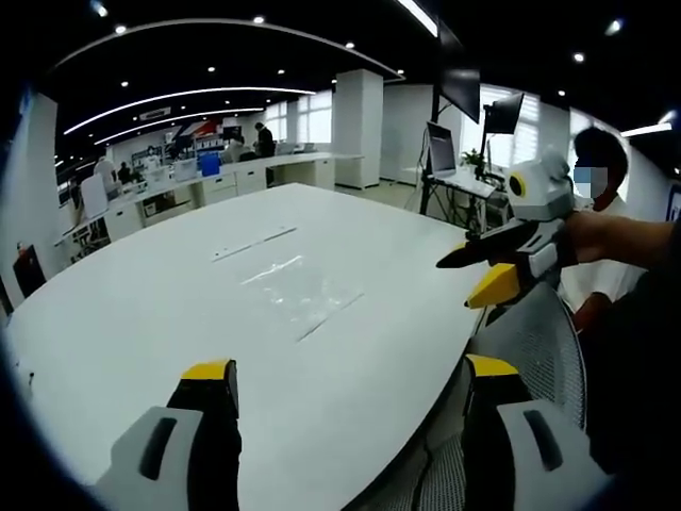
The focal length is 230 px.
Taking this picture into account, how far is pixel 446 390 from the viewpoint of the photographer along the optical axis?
268mm

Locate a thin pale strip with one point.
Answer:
(254, 244)

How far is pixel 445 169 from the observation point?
97.0 centimetres

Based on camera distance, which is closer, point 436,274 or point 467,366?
point 467,366

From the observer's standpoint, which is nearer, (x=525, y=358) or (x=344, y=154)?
(x=525, y=358)

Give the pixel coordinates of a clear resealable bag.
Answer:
[300,294]

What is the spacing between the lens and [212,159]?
2.03m

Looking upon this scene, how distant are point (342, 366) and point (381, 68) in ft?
17.67

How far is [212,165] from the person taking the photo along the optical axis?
2.05 m

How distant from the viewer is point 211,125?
16.374 ft

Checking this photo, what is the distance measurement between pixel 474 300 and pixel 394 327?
8.93 inches

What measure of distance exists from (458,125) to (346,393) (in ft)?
16.72

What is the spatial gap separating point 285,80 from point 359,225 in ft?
20.19

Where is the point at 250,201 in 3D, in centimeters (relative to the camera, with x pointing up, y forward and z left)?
(27.0, 102.4, 47.4)

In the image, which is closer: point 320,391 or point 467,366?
point 467,366

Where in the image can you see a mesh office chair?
(537, 346)

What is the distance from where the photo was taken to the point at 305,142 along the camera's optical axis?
5.61 metres

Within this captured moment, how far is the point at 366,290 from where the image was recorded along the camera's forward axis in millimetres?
459

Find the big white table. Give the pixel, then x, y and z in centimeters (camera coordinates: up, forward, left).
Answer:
[160,320], at (-13.1, 32.7, 37.9)

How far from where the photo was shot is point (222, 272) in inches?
19.46

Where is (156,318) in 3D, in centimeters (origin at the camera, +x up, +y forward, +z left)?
(-12.9, 33.0, 39.2)
